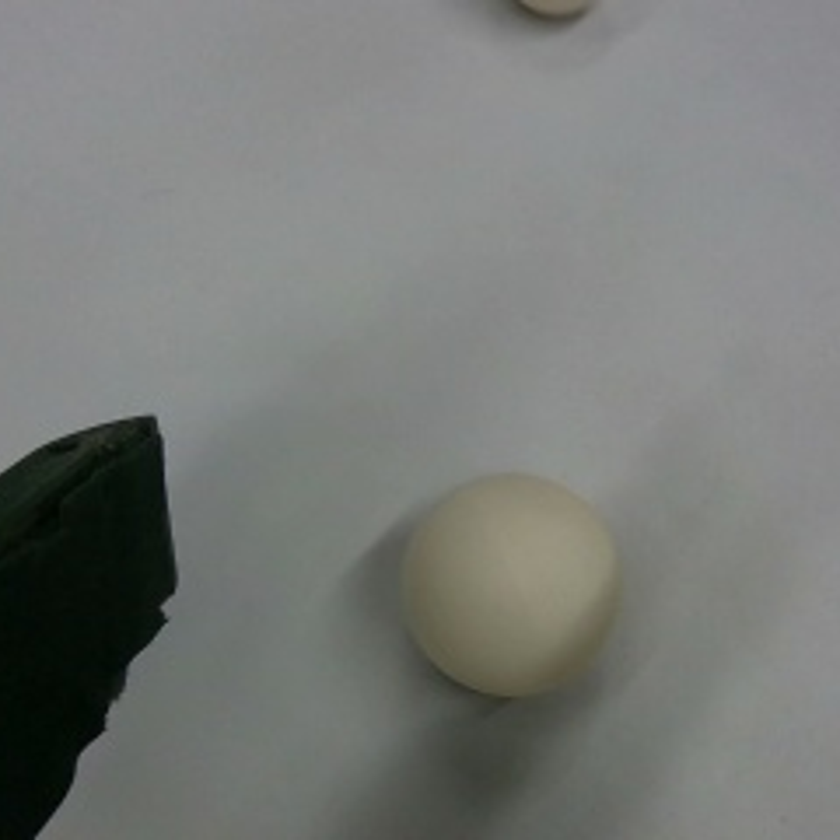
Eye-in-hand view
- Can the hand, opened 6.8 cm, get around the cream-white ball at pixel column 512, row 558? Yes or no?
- yes
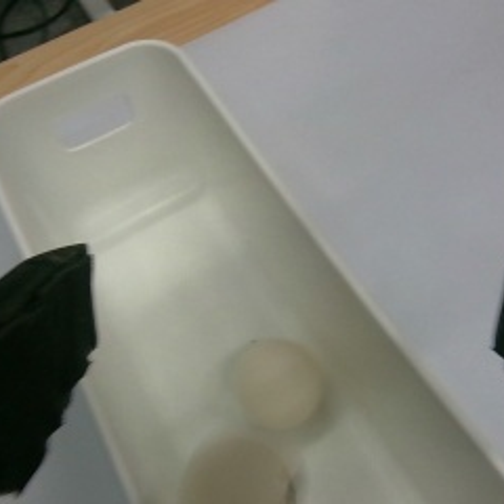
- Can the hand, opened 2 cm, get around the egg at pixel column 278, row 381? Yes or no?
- no
